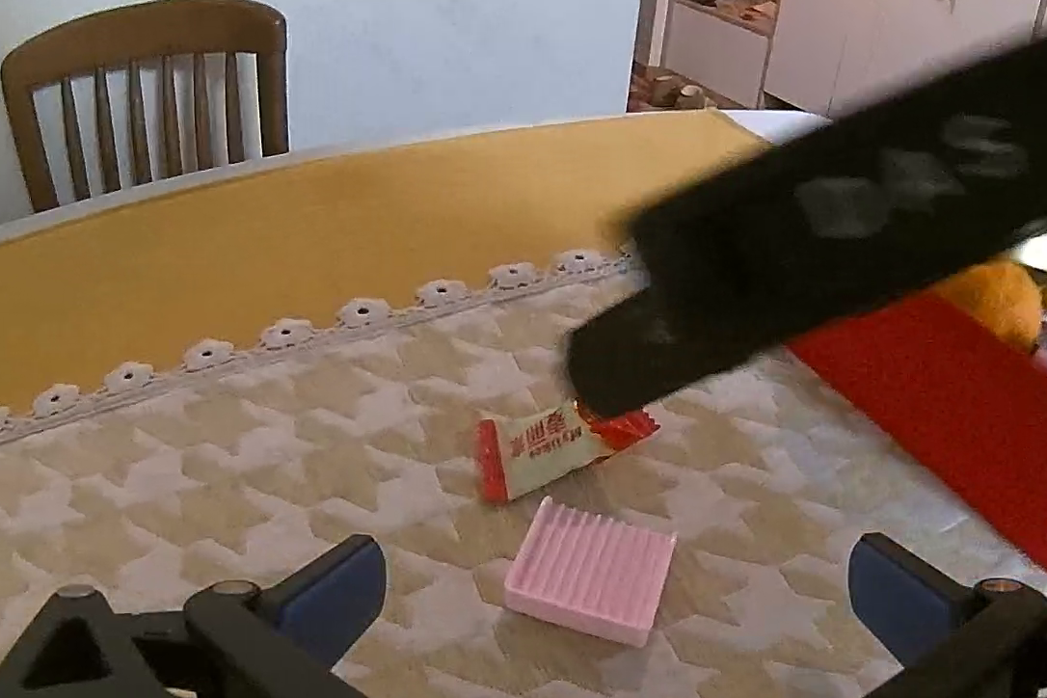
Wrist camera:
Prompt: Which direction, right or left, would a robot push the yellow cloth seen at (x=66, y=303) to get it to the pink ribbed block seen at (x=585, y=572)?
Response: Right

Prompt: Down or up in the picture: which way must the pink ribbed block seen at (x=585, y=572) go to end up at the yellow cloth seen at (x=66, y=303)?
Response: Up

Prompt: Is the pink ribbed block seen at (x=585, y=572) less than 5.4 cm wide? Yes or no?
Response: Yes

